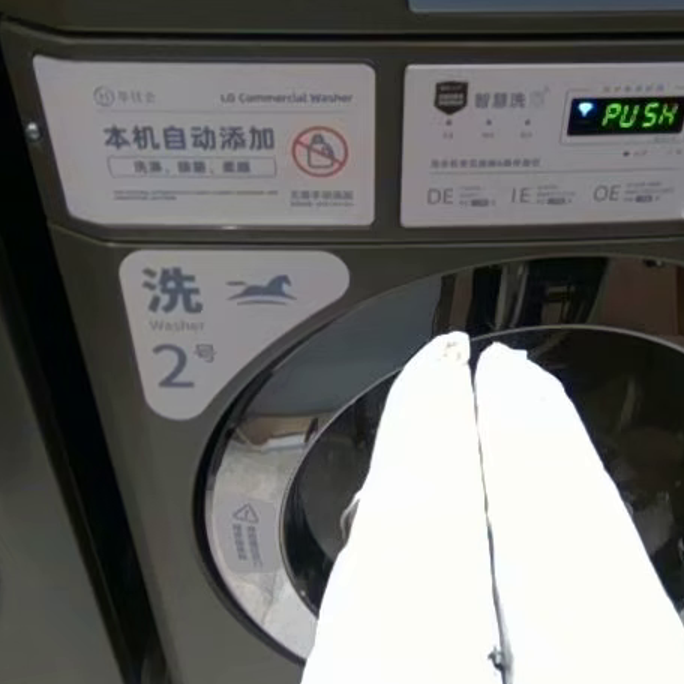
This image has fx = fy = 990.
**Is the drying-instruction label less than 2 inches in width? Reply YES or NO.**
NO.

**In which horizontal direction must the drying-instruction label be translated to be centred in the frame?**
Right.

